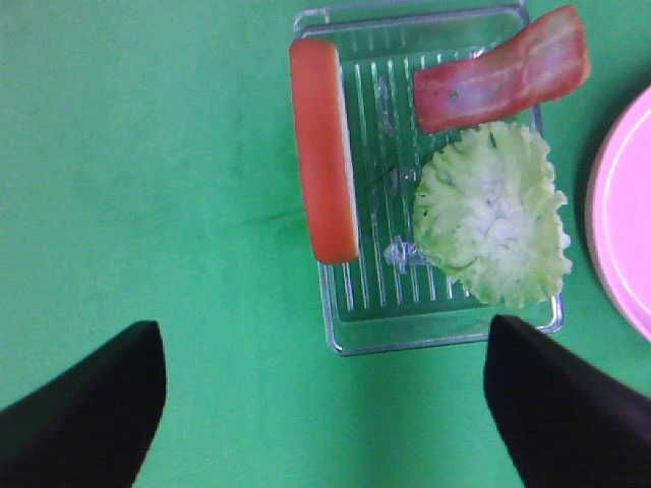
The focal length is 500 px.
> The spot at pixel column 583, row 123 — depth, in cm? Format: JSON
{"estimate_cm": 33.3}
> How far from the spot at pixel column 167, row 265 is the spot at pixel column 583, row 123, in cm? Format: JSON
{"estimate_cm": 28.8}
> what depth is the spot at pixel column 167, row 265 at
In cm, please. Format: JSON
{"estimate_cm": 32.6}
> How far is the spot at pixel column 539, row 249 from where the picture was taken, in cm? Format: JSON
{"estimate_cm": 28.9}
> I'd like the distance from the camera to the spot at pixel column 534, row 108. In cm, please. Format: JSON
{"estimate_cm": 28.9}
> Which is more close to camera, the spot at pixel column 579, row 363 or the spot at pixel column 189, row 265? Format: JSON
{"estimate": "spot at pixel column 579, row 363"}
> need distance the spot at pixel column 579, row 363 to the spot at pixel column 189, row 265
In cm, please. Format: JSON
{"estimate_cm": 26.8}
